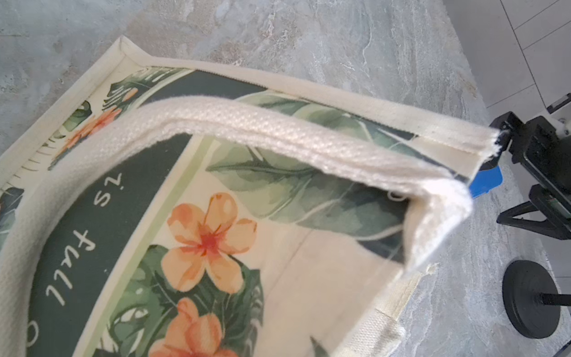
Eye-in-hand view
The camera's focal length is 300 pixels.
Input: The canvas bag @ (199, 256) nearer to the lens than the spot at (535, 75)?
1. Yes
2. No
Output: 1
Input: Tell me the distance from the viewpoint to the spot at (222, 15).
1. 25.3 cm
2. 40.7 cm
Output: 2
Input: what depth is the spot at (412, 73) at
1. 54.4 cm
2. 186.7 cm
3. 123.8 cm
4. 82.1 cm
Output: 1
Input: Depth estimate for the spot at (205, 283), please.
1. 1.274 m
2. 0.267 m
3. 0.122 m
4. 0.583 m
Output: 3
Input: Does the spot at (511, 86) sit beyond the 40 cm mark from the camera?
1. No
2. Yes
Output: 2
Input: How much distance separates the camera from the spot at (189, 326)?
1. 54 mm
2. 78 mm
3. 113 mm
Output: 3
